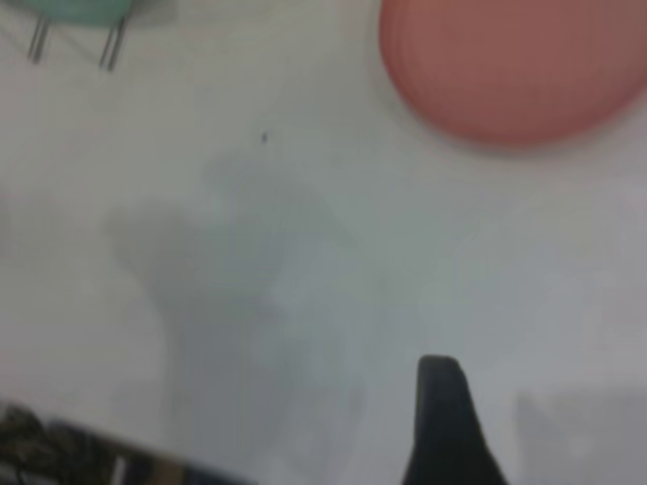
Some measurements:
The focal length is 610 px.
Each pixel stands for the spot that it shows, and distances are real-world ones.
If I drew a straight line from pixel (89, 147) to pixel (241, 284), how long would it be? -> 7.8 inches.
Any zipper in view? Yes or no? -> No.
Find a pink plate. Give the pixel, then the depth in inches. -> (516, 66), 17.3 inches
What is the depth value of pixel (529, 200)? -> 16.4 inches.
